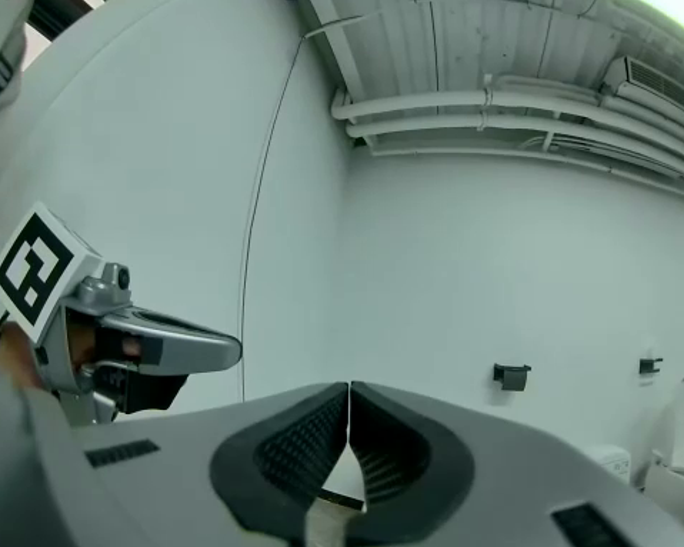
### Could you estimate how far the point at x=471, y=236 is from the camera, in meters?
1.208

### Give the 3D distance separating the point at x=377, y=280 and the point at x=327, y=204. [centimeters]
58.7

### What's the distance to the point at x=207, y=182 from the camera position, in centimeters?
60.9

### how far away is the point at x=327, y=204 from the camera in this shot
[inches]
53.7

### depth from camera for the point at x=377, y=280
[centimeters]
135.0

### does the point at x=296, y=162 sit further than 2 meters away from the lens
No

